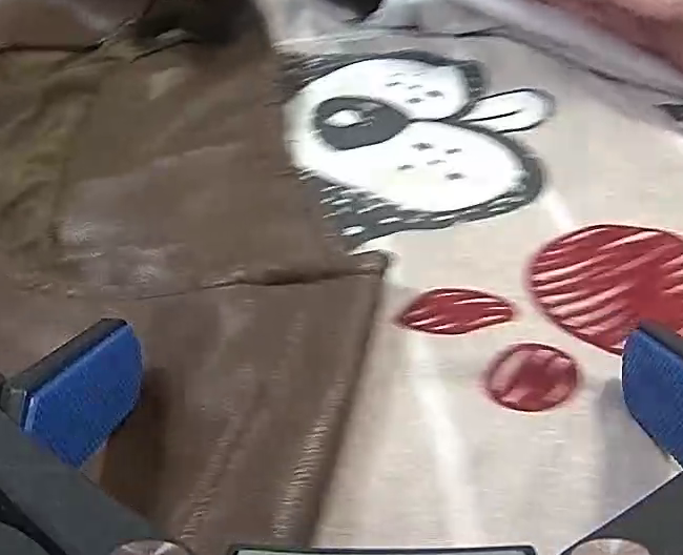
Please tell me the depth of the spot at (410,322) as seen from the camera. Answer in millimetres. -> 171
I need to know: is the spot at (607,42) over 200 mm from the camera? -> Yes
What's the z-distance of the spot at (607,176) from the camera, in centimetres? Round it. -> 21
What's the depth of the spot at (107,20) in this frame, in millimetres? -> 325
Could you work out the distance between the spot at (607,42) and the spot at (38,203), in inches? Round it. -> 8
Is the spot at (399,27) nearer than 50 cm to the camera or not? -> Yes
